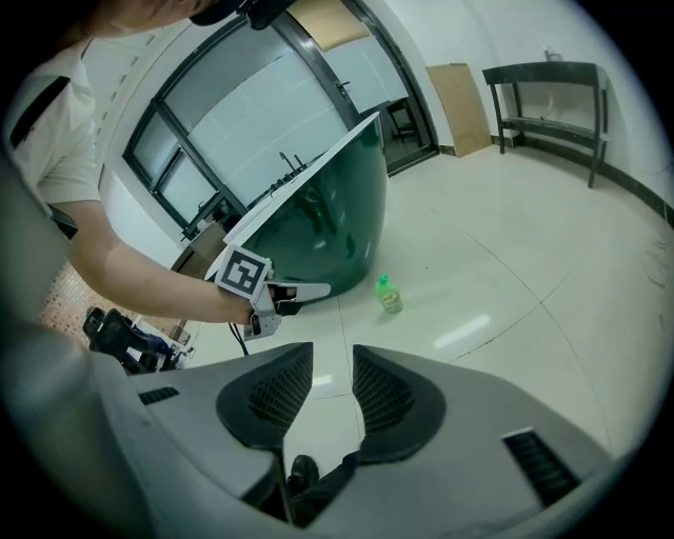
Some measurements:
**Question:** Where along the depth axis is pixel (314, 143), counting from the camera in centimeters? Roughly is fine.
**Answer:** 141 cm.

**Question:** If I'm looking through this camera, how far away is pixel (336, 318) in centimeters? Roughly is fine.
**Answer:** 78 cm.

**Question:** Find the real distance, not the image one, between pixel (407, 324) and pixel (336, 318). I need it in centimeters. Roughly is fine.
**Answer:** 34 cm.

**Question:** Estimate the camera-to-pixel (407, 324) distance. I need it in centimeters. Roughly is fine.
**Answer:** 59 cm.

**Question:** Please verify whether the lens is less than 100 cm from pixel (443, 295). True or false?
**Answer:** True.

